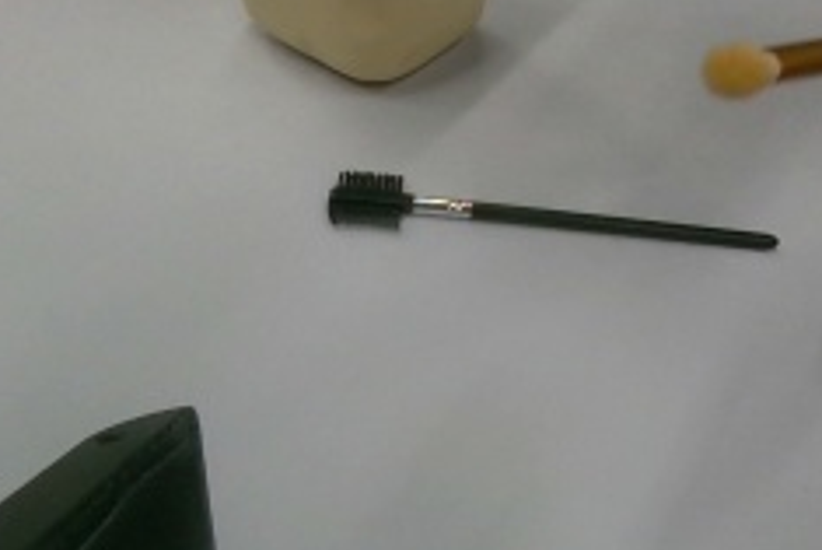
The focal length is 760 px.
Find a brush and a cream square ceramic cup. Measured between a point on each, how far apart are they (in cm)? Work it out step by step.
Brush: pixel (369, 201), depth ~ 26.2 cm
Cream square ceramic cup: pixel (369, 19), depth ~ 27.6 cm
Difference across the image ~ 7.0 cm
Depth difference = 27.6 - 26.2 = 1.4 cm
Total distance = sqrt(difference across the image**2 + depth difference**2) = sqrt(7.0**2 + 1.4**2) = 7.1 cm
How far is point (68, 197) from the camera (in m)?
0.252
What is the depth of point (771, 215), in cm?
29.1
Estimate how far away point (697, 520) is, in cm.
21.2
